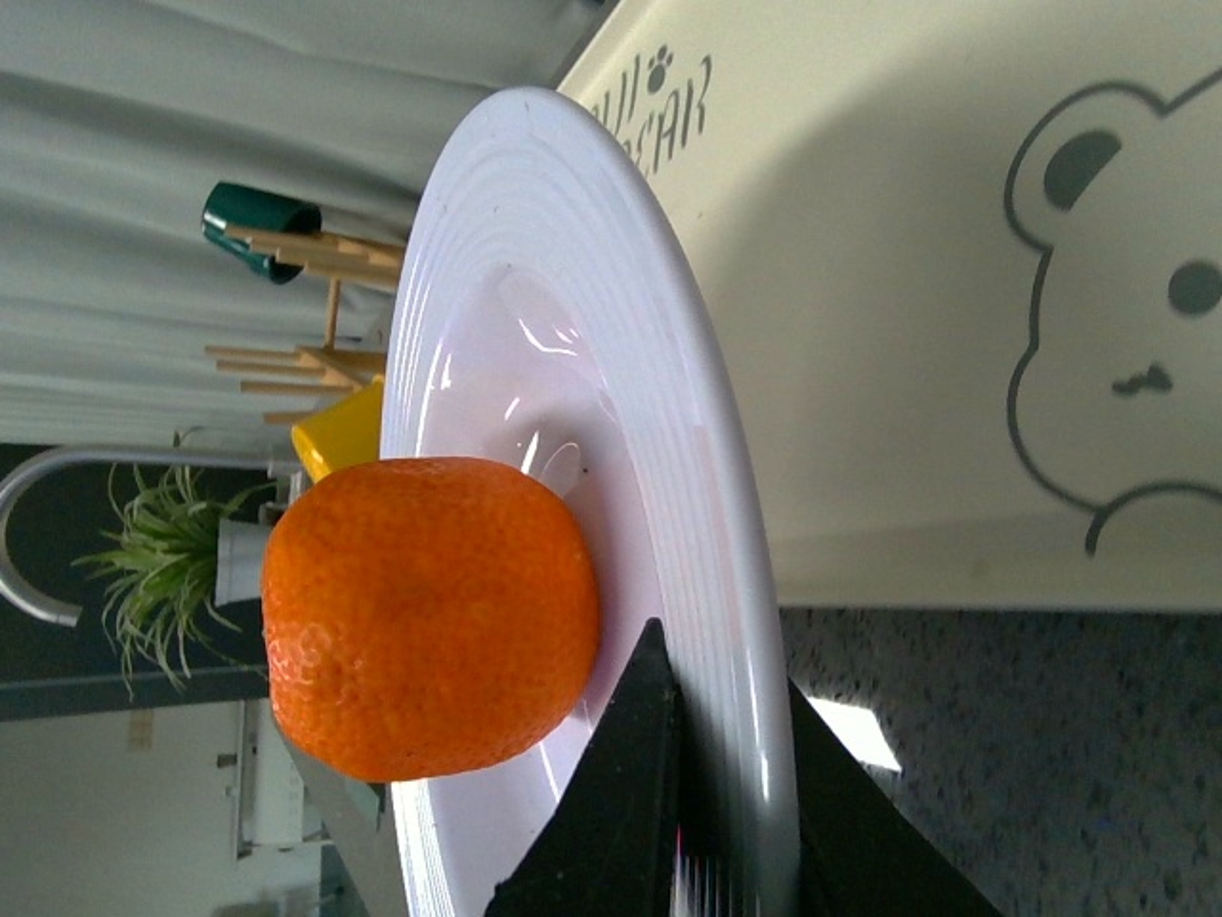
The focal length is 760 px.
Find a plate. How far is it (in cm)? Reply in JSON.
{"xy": [554, 344], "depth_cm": 16.5}
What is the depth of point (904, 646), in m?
0.199
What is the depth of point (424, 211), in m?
0.178
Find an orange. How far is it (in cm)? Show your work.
Location: (430, 593)
Endpoints: (267, 630), (596, 602)
Apparent span = sqrt((596 - 267)^2 + (630 - 602)^2) = 330 px
Physical span: about 6.4 cm
Distance = focal length * physical span / apparent span = 760 * 6.4 / 330 = 14.7 cm
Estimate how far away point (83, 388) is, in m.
1.110
